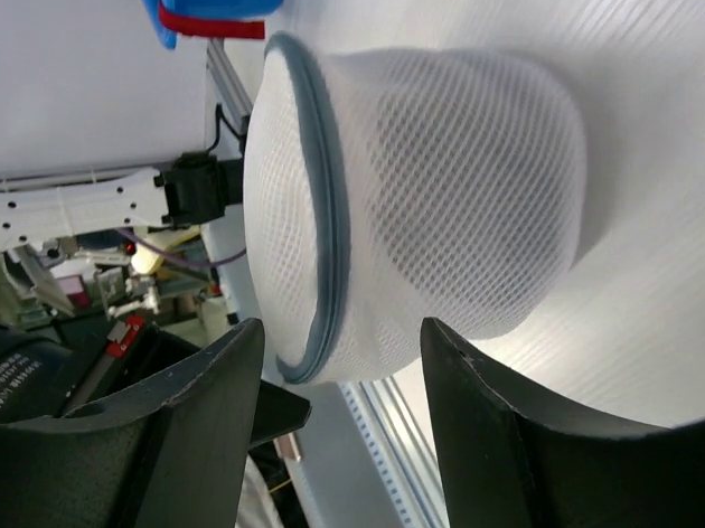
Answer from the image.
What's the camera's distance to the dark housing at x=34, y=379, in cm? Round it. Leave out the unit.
18
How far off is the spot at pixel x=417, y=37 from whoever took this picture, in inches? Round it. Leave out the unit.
12
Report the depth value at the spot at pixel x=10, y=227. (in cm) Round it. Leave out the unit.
45
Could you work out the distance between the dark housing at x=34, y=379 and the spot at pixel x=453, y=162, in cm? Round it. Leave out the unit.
20
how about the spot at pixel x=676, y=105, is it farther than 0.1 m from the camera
Yes.
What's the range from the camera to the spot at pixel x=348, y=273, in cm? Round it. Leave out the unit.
16
